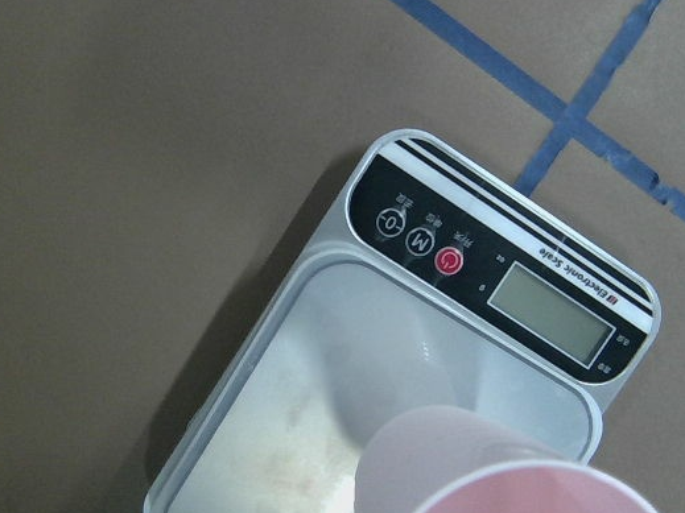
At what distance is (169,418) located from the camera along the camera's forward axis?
0.885ft

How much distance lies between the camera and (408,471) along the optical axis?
0.598 feet

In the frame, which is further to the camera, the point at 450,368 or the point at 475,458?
the point at 450,368

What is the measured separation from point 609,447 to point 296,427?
0.155m

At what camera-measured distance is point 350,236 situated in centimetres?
25.0

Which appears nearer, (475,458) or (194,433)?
(475,458)

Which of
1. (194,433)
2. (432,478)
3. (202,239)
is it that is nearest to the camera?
(432,478)

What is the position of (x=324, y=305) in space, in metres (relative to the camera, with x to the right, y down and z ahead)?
(-0.007, 0.019, 0.238)

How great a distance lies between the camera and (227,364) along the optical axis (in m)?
0.270

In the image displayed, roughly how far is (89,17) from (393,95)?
0.426 feet

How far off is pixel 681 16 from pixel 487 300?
0.501 ft

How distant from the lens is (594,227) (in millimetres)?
281

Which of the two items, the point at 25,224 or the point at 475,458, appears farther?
the point at 25,224

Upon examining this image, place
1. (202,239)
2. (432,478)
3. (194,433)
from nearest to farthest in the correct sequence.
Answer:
(432,478), (194,433), (202,239)

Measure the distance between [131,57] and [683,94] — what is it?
240 millimetres

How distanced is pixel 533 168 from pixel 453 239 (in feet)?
0.178

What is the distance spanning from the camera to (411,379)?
0.245 meters

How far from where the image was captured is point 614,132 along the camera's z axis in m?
0.277

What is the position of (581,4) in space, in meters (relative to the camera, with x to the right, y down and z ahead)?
(0.103, -0.109, 0.269)

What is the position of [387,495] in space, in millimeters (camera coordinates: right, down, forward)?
(13, 69, 178)

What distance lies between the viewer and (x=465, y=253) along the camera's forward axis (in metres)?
0.255

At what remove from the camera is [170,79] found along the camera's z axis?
25.4cm

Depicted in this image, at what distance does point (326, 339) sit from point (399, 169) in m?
0.074
